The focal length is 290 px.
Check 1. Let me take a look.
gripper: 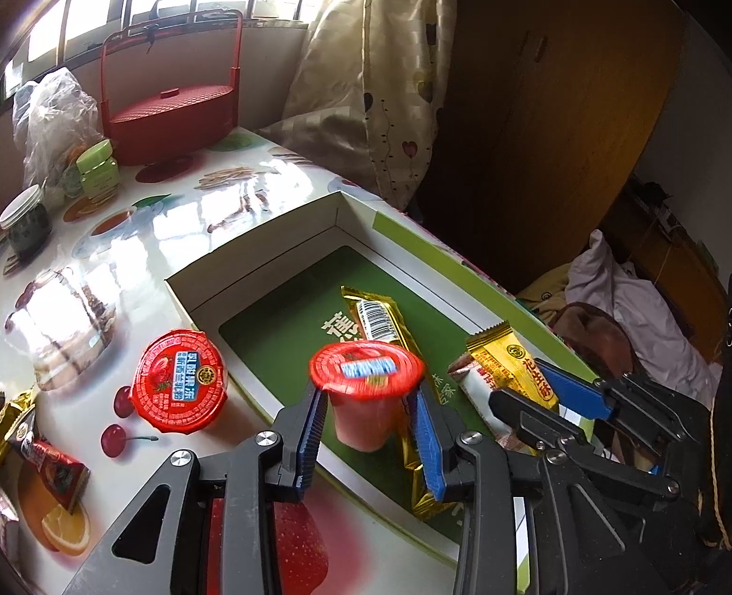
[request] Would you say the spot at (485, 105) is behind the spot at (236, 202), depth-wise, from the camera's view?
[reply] Yes.
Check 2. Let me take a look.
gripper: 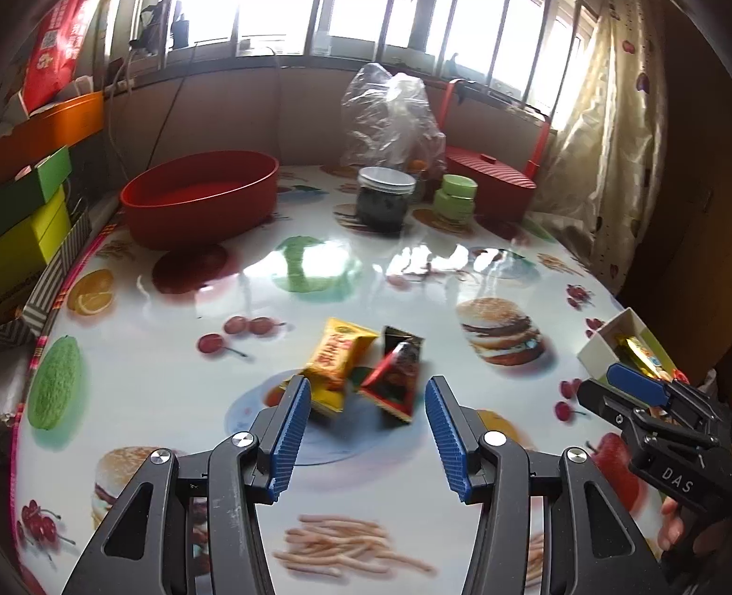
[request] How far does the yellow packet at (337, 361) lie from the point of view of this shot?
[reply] Roughly 175 mm.
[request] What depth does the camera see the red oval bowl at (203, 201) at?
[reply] Roughly 240 mm.
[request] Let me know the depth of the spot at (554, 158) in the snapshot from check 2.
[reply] Roughly 648 mm.
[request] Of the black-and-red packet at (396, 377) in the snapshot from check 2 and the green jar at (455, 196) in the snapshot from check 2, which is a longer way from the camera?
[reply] The green jar.
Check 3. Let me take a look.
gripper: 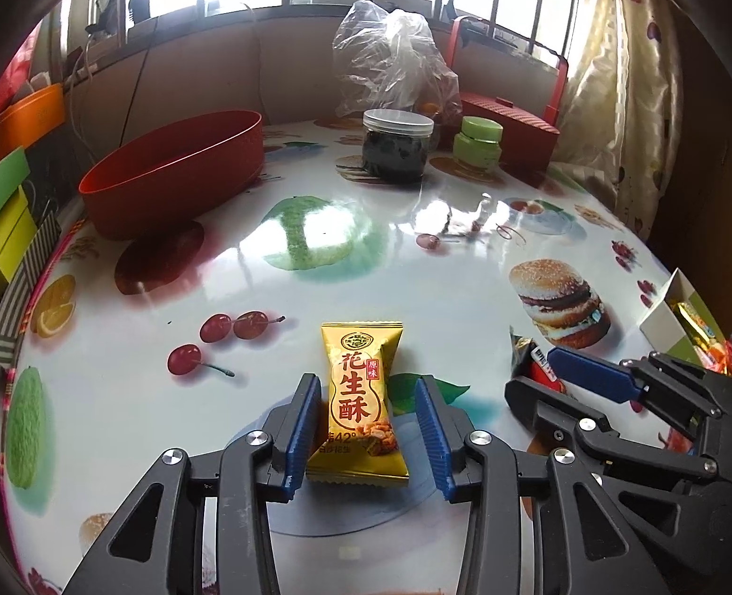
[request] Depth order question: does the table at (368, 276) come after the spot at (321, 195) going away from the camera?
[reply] No.
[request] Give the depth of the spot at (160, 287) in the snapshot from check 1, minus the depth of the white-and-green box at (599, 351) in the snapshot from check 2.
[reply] -43 mm.
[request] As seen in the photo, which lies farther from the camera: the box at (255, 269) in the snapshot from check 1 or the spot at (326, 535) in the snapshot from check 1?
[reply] The box at (255, 269) in the snapshot from check 1.
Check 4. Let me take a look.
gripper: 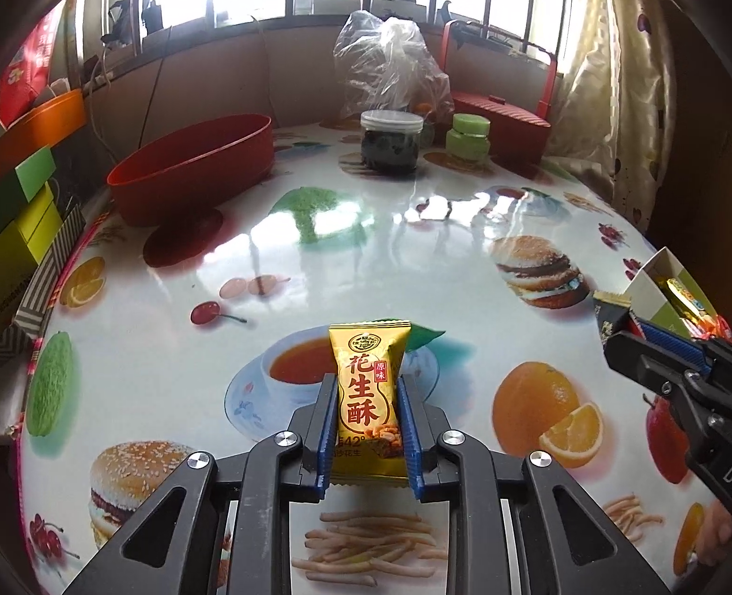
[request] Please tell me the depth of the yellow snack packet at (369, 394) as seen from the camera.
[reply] Roughly 105 mm.
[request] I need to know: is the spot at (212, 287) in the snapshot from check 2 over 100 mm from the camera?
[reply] Yes.
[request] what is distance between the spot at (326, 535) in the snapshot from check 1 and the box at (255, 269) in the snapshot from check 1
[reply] Roughly 171 mm.
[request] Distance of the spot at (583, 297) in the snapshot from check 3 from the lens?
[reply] Roughly 184 mm.
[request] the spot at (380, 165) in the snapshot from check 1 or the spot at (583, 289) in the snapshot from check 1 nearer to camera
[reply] The spot at (380, 165) in the snapshot from check 1.
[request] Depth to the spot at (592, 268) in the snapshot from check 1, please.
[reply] Roughly 667 mm.
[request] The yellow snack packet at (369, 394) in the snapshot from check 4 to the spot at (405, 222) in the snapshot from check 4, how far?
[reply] Roughly 164 mm.
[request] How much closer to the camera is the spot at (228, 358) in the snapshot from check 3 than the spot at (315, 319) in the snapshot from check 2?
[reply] 94 mm.
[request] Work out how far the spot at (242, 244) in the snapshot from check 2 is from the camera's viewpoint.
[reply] Roughly 284 mm.
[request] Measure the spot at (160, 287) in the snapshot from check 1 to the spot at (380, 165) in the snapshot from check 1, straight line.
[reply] Roughly 526 mm.
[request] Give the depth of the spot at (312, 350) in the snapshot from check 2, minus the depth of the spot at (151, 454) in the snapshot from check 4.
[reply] 102 mm.
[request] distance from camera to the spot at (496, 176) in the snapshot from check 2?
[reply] Roughly 419 mm.
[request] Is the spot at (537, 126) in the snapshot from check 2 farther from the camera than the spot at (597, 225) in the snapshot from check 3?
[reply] Yes.
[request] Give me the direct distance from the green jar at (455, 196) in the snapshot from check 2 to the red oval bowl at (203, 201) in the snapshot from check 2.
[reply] Roughly 320 mm.
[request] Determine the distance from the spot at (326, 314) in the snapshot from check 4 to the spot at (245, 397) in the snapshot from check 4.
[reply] Roughly 66 mm.
